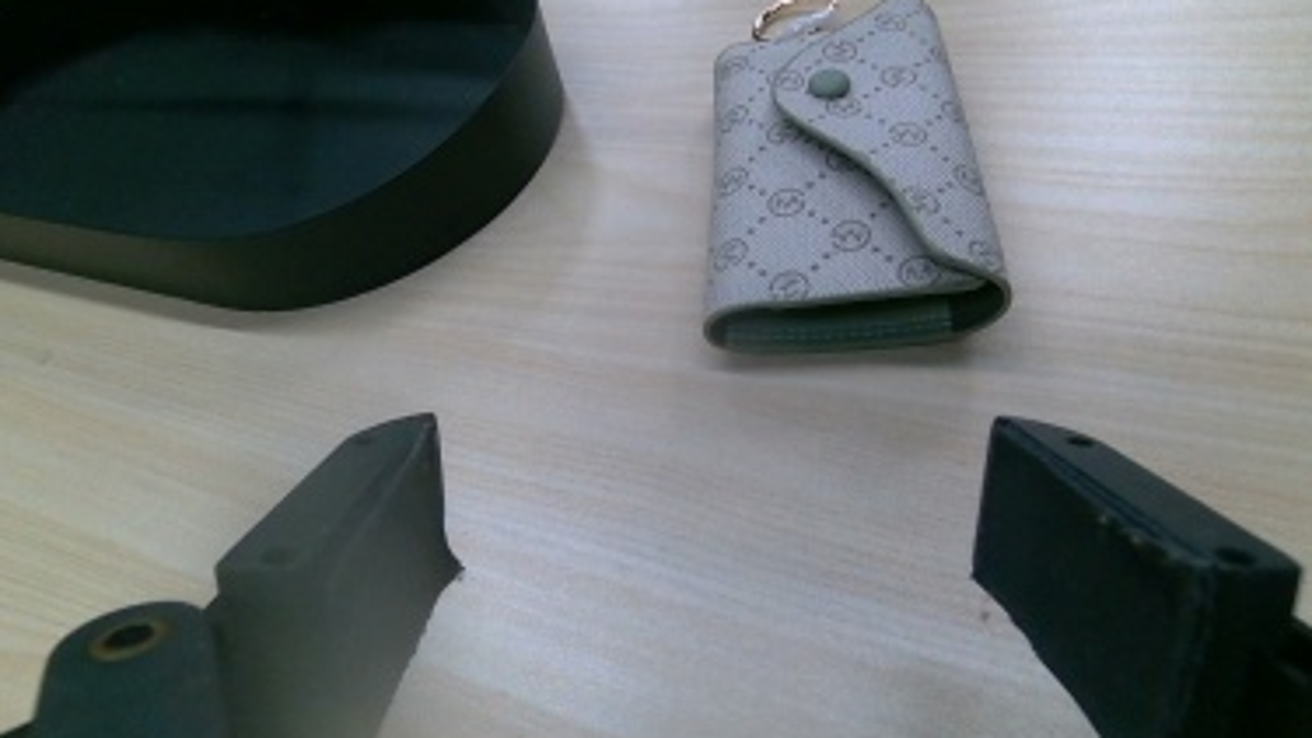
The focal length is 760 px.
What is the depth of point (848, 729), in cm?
13.2
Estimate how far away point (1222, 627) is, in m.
0.062
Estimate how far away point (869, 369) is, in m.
0.173
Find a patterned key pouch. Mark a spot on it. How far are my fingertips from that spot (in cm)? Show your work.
Where the fingertips would meet: at (702, 456), depth ≈ 11.2 cm
Patterned key pouch: at (858, 180), depth ≈ 17.5 cm
Forward = object depth − fingertip depth = 17.5 − 11.2 = 6.3 cm
Right of the fingertips ≈ 4.1 cm
Down from the fingertips ≈ -6.0 cm
Straight-line distance = √(forward² + right² + down²) = √(6.3² + 4.1² + (-6.0)²) = 9.6 cm
